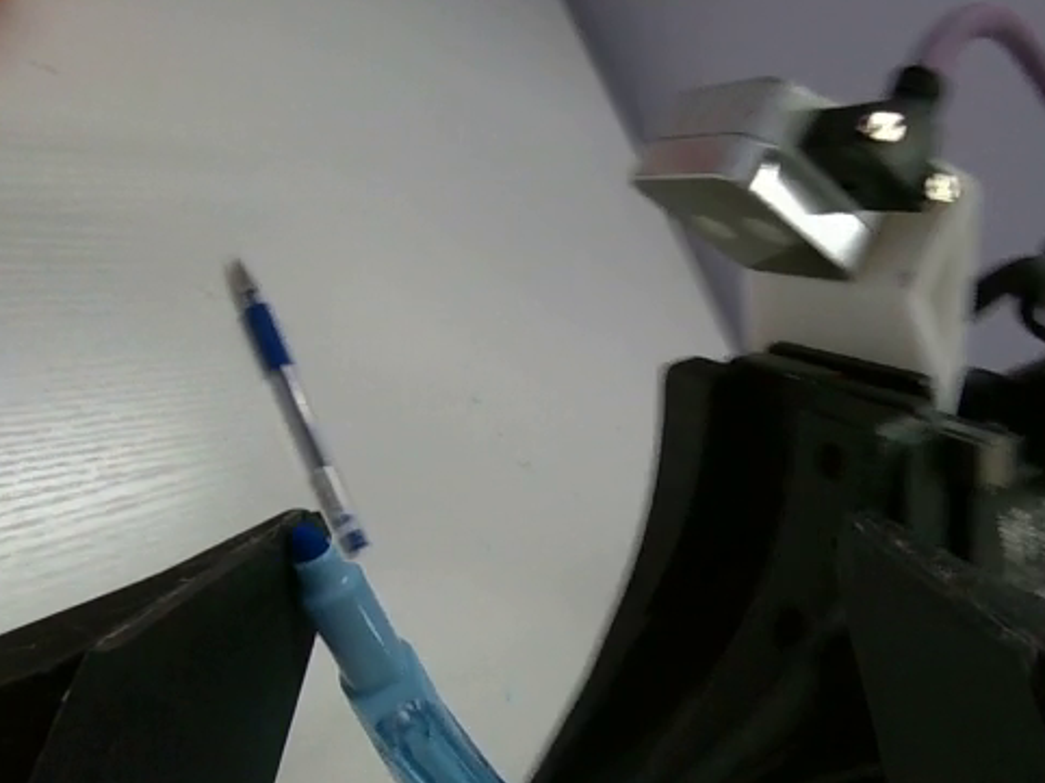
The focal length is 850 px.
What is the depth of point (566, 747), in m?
0.188
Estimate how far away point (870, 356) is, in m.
0.181
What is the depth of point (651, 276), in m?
0.648
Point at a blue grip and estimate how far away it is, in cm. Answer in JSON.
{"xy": [259, 324], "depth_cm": 35.5}
